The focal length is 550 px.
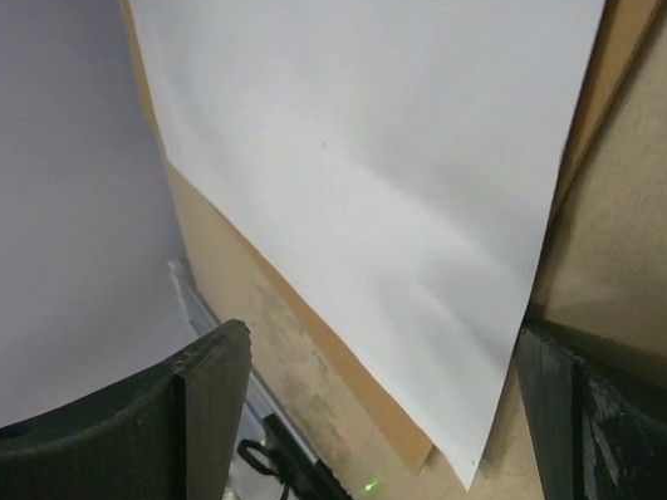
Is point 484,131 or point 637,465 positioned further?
point 484,131

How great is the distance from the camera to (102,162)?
47.3 centimetres

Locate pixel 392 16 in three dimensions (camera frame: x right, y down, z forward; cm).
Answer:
(1.6, -6.0, 14.3)

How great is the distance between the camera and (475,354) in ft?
0.549

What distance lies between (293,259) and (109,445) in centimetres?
19.9

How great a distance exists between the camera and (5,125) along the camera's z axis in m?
0.420

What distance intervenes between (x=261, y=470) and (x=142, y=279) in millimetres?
238

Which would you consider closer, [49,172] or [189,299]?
[49,172]

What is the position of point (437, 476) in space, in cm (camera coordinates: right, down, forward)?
(4.6, 10.0, 23.3)

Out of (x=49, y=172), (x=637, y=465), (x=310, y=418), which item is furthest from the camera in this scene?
(x=49, y=172)

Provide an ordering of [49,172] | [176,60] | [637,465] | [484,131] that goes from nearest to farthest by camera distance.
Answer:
[637,465] → [484,131] → [176,60] → [49,172]

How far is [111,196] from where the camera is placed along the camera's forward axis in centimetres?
49.4

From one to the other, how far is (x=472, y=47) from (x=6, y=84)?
0.390m

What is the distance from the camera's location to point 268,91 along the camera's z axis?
0.222m

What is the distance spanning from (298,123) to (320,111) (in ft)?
0.066

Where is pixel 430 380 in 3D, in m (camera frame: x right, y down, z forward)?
(0.036, 0.049, 0.200)

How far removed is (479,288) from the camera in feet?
0.503

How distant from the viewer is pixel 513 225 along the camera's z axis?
132 millimetres

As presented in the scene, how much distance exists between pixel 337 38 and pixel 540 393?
0.117 meters

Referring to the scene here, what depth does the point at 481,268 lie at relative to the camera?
0.488ft

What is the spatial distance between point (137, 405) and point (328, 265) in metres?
0.155

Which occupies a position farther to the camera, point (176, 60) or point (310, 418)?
point (310, 418)

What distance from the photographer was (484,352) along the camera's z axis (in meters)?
0.162
